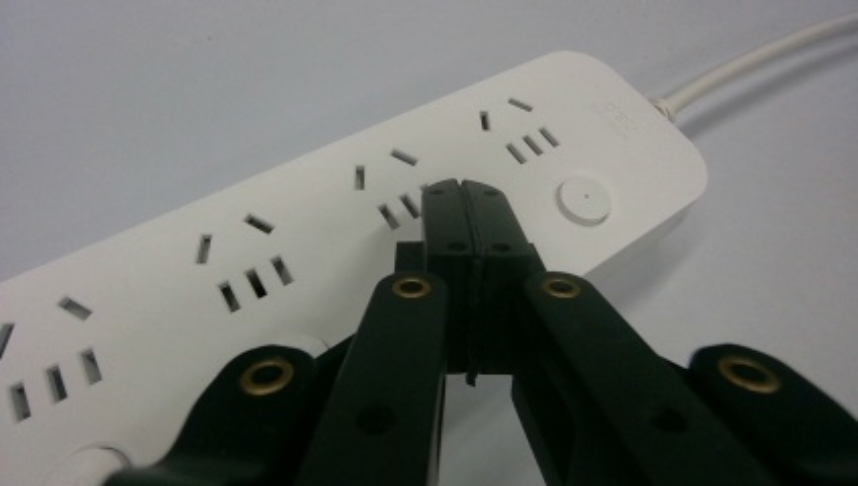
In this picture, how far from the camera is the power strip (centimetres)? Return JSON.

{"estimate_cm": 10.2}

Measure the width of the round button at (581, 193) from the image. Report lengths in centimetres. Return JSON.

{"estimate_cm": 1.5}

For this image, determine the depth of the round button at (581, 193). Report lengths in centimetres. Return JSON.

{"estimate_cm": 12.1}

